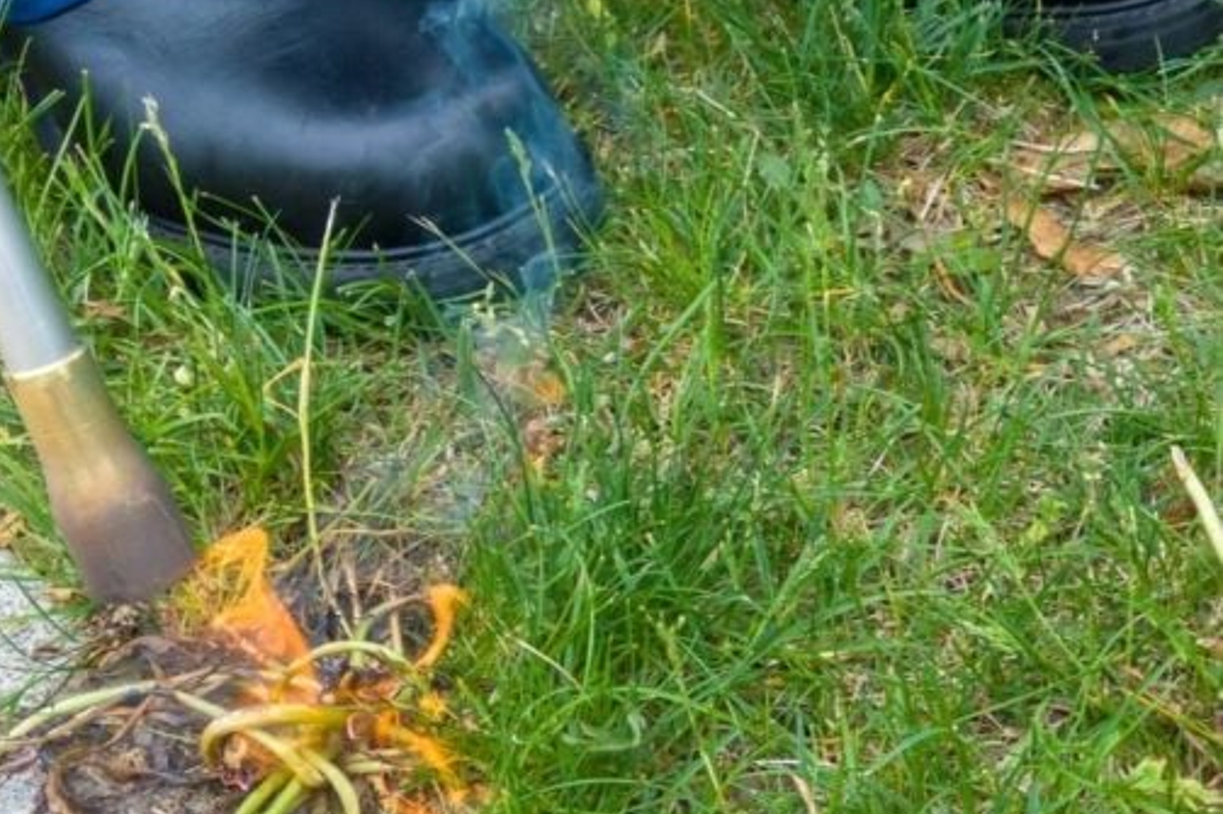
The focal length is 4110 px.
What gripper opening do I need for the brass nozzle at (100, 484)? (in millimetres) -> approximately 32 mm
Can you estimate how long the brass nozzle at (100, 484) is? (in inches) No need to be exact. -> approximately 3 in
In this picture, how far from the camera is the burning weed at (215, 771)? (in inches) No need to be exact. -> approximately 48 in
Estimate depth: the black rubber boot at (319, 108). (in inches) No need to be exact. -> approximately 53 in
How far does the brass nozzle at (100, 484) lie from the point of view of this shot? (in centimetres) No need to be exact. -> approximately 123 cm
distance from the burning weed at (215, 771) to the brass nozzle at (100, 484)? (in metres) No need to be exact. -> approximately 0.10 m
